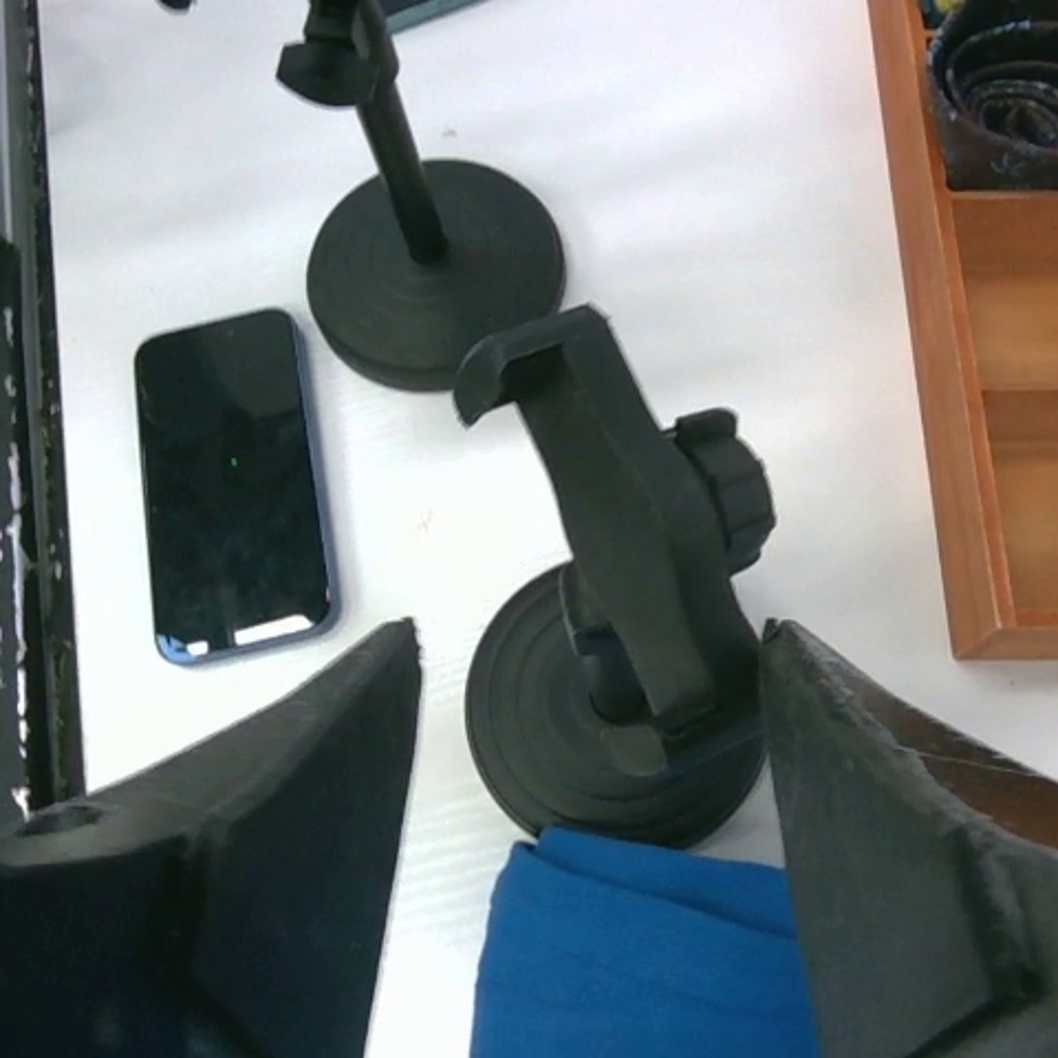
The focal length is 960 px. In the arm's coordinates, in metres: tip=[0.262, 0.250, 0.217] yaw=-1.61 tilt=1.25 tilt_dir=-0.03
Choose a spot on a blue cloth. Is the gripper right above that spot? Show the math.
Blue cloth: at (640, 959)
Going straight down, the gripper lands at: (603, 782)
Gap right in the picture ≈ 0.011 m
Gap up in the picture ≈ -0.056 m
Picture right, in the arm's axes = (cos(yaw), sin(yaw)) = (cos(-1.61), sin(-1.61)) = (-0.039, -0.999)
Picture up, in the arm's axes = (-sin(yaw), cos(yaw)) = (0.999, -0.039)
Move = gap right * picture right + gap up * picture up = 0.011 * (-0.039, -0.999) + (-0.056) * (0.999, -0.039) = (-0.056, -0.009) m
New position = tip + move = (0.262, 0.250) + (-0.056, -0.009) = (0.206, 0.241) m
Length of the move = sqrt((-0.056)^2 + (-0.009)^2) = 0.057 m
Lined up (within 0.02 m)? 0.057 >= 0.02, so no
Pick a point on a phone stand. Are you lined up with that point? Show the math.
Phone stand: at (437, 254)
Going straight down, the gripper lands at: (603, 782)
Gap right in the picture ≈ -0.069 m
Gap up in the picture ≈ 0.212 m
Picture right, in the arm's axes = (cos(yaw), sin(yaw)) = (cos(-1.61), sin(-1.61)) = (-0.039, -0.999)
Picture up, in the arm's axes = (-sin(yaw), cos(yaw)) = (0.999, -0.039)
Move = gap right * picture right + gap up * picture up = -0.069 * (-0.039, -0.999) + 0.212 * (0.999, -0.039) = (0.214, 0.061) m
New position = tip + move = (0.262, 0.250) + (0.214, 0.061) = (0.476, 0.311) m
Length of the move = sqrt(0.214^2 + 0.061^2) = 0.223 m
Lined up (within 0.02 m)? 0.223 >= 0.02, so no
